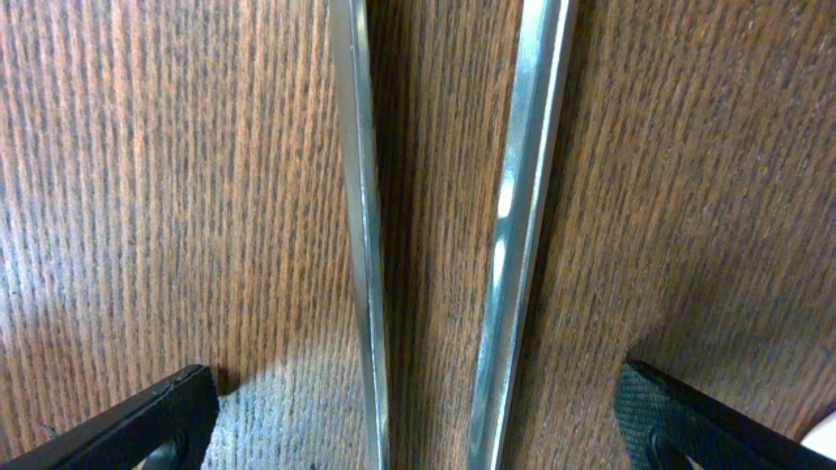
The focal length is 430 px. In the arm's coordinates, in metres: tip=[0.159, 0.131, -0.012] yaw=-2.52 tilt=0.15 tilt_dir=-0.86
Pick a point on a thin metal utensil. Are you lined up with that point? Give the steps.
Thin metal utensil: pixel (546, 25)
Where the gripper would land: (414, 376)
Offset right in the picture ~ 0.022 m
Offset up in the picture ~ 0.075 m
Picture right, in the arm's axes = (cos(yaw), sin(yaw)) = (cos(-2.52), sin(-2.52)) = (-0.813, -0.582)
Picture up, in the arm's axes = (-sin(yaw), cos(yaw)) = (0.582, -0.813)
Move = offset right * picture right + offset up * picture up = 0.022 * (-0.813, -0.582) + 0.075 * (0.582, -0.813) = (0.026, -0.074) m
Target = tip + move = (0.159, 0.131) + (0.026, -0.074) = (0.185, 0.057) m
Distance to move = sqrt(0.026**2 + (-0.074)**2) = 0.078 m
Lined up (within 0.02 m)? 0.078 >= 0.02, so no
